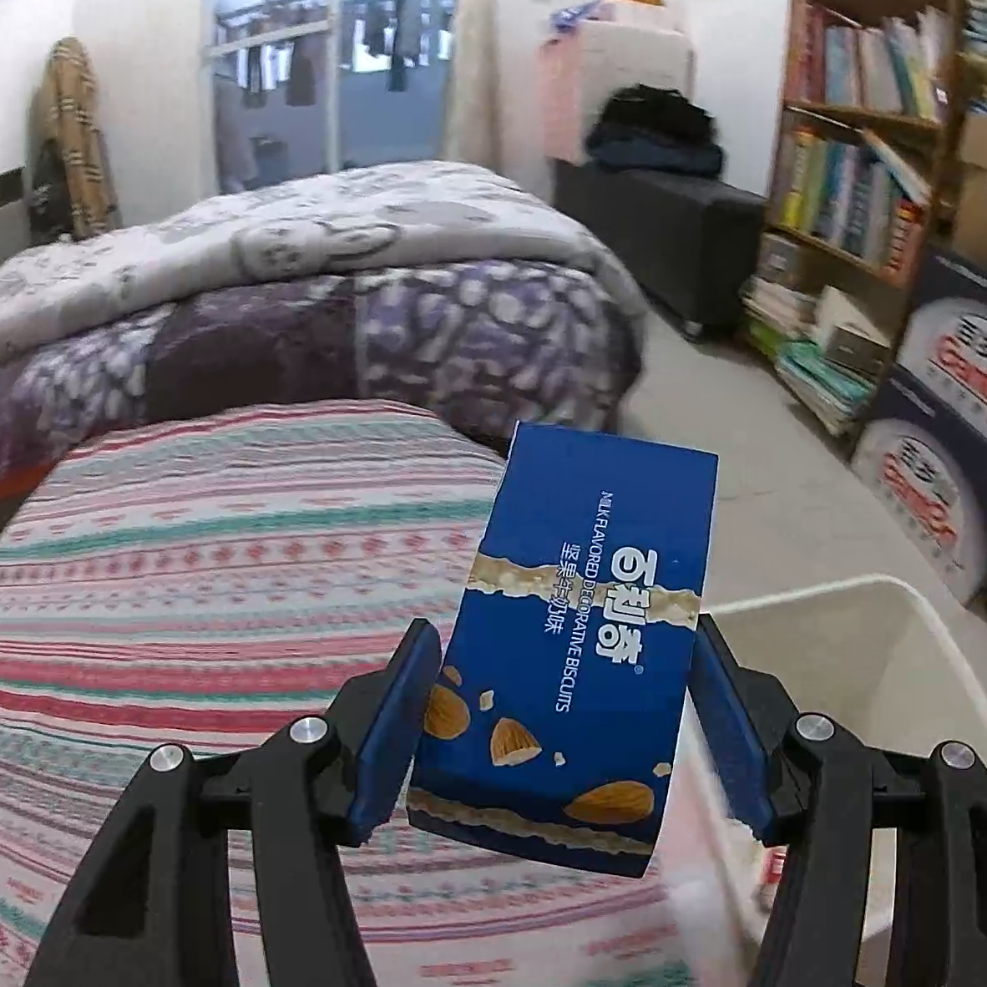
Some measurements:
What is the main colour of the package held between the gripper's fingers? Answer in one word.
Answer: Blue
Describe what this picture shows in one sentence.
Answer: A two-fingered gripper holds a box of biscuits above a striped cloth, with a bed, a bookshelf and a window in the background.
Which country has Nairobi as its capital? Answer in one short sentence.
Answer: Nairobi is the capital of Kenya.
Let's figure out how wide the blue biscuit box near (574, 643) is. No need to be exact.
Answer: About 5 cm.
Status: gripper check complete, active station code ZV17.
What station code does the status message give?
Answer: ZV17
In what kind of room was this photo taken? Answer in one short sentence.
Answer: It was taken in a bedroom.
